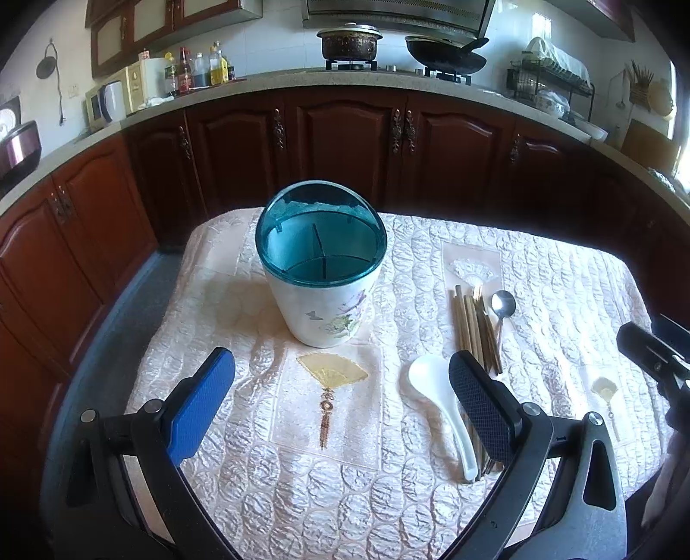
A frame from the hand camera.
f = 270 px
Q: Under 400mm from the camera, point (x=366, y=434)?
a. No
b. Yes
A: b
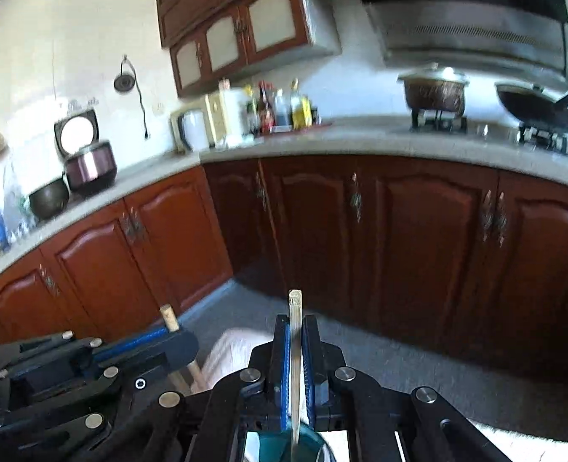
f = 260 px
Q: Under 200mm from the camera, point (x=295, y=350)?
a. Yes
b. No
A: a
